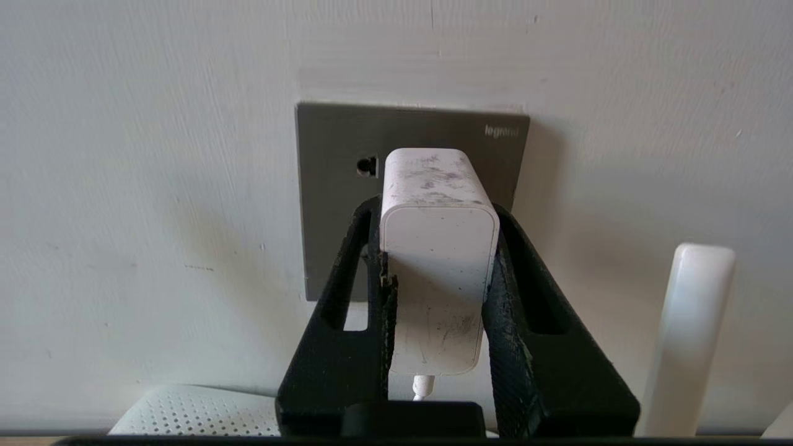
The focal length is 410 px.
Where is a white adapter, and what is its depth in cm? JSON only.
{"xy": [438, 217], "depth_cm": 9.9}
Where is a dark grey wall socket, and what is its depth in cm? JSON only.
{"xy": [350, 135], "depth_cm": 15.9}
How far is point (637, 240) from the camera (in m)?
0.189
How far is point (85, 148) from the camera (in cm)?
16.7
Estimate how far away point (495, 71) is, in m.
0.157
